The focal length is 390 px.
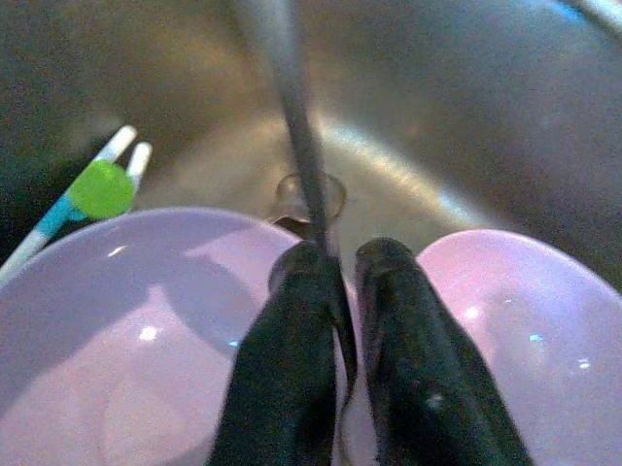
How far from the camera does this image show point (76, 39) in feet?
0.472

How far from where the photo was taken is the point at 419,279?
7.4 cm

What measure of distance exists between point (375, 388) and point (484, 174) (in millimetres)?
213

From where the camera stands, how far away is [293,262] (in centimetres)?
8.2

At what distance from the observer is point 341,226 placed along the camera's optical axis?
0.257 meters

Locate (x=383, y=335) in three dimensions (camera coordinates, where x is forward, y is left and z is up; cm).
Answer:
(6.7, -1.2, -1.9)

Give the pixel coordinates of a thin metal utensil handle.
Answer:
(293, 116)

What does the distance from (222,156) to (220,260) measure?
0.339 feet

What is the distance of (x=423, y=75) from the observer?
0.756 ft

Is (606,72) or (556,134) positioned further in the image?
(556,134)

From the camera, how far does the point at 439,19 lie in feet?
0.686

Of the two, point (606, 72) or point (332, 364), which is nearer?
point (332, 364)

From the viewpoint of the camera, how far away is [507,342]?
0.204 m

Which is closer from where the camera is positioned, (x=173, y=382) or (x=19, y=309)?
(x=19, y=309)

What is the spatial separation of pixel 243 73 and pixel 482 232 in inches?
6.42

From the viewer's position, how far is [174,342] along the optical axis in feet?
0.523

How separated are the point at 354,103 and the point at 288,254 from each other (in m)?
0.192

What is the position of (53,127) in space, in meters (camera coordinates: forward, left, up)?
(0.156, 0.104, 0.040)
